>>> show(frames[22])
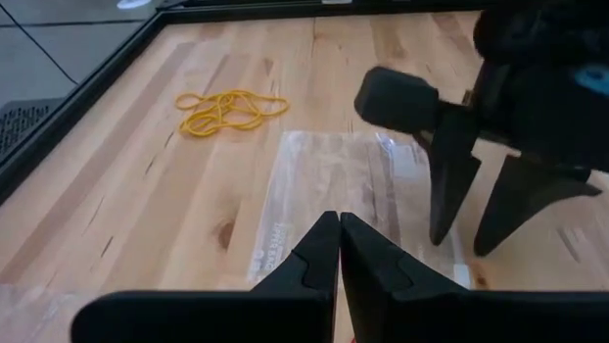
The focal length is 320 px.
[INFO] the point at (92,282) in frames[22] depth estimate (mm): 235
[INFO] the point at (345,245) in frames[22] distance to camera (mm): 89
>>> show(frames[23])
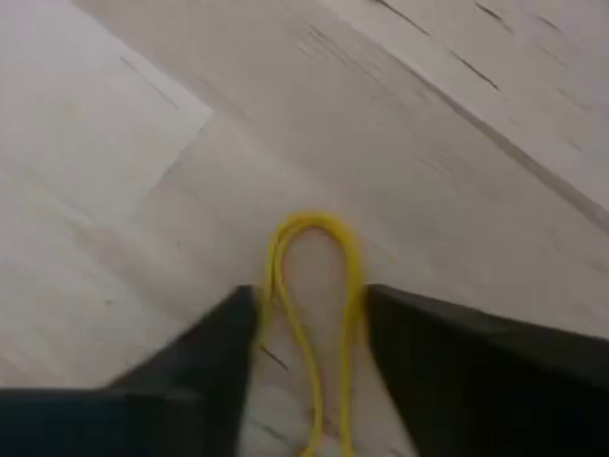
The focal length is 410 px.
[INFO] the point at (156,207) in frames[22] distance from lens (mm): 280
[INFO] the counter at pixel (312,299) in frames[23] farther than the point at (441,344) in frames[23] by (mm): 23
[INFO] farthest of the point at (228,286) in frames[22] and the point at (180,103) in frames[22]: point at (180,103) in frames[22]
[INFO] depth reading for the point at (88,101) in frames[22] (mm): 403
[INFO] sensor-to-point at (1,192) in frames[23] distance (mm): 86
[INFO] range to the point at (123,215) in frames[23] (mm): 89
